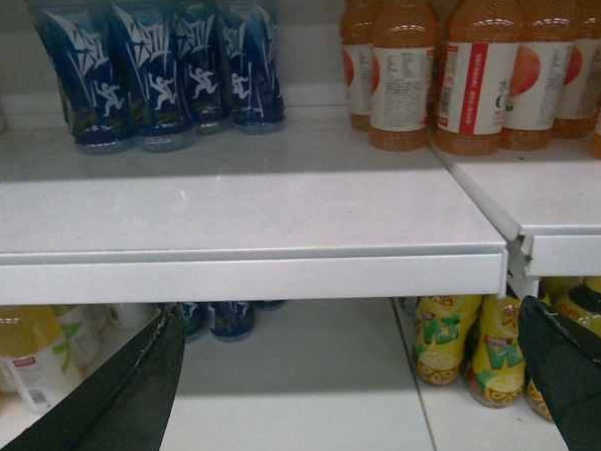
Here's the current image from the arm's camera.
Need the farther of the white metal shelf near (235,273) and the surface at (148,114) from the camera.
The surface at (148,114).
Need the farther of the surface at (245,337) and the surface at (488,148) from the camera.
The surface at (245,337).
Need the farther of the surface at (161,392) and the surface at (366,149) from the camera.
The surface at (366,149).
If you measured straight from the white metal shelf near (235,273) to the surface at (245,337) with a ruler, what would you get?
Around 36.0 cm.
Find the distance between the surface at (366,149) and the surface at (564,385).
Around 38.8 cm.
